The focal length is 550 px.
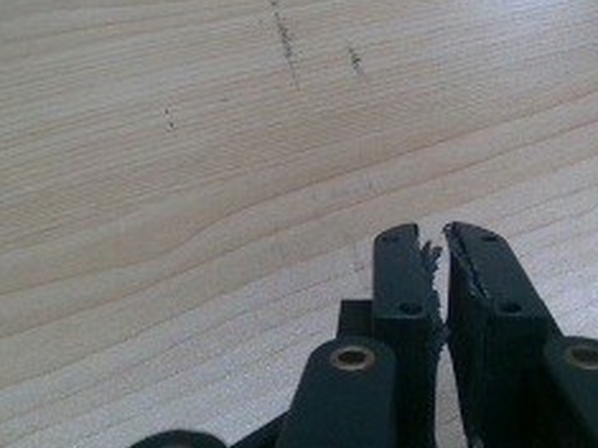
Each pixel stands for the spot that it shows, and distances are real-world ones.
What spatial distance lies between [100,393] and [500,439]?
0.102 metres

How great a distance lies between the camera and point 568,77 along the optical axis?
6.59 inches

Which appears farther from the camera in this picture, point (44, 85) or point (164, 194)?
point (44, 85)

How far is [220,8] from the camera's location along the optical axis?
0.202 m

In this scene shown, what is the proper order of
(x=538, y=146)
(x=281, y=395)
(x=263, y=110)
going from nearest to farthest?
(x=281, y=395), (x=538, y=146), (x=263, y=110)

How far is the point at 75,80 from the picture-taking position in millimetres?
194

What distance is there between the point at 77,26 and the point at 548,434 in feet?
0.661

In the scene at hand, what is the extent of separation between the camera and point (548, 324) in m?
0.070

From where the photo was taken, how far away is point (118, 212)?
0.166 meters

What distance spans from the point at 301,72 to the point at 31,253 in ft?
0.316

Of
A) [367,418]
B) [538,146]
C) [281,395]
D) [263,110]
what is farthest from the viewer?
[263,110]

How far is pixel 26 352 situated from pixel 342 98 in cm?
11.3

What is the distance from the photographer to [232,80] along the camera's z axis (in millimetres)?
185

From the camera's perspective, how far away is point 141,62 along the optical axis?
0.636 feet

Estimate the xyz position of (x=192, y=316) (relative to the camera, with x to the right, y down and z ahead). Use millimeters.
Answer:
(-27, 24, 147)

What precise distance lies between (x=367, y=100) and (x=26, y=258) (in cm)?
10.8

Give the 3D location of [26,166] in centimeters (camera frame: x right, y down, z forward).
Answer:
(-8.1, -1.7, 17.9)

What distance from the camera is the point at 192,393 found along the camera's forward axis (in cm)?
13.8

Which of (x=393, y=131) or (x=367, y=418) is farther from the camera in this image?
(x=393, y=131)

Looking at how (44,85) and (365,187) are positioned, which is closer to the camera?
(365,187)

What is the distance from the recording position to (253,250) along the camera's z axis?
0.154 meters

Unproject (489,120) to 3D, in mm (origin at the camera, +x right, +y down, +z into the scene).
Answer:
(59, -32, 164)

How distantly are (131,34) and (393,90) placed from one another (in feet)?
0.309
